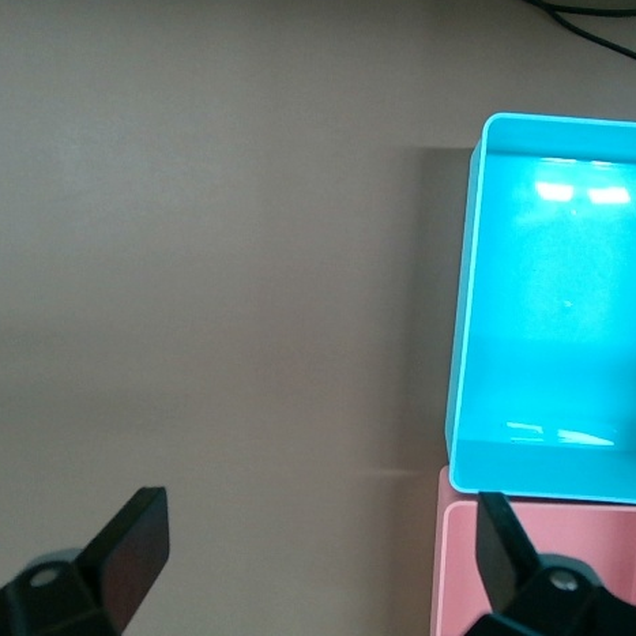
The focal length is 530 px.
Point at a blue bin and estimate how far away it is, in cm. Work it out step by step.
Location: (467, 309)
Opposite edges: (595, 500), (630, 123)
Apparent size = sqrt((630 - 595)^2 + (500 - 123)^2) = 379 px
True size: about 32.2 cm
Depth = focal length * true size / apparent size = 530 * 32.2 / 379 = 45.0 cm
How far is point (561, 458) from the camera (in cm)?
53.2
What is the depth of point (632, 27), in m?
0.504
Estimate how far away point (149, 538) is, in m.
0.136
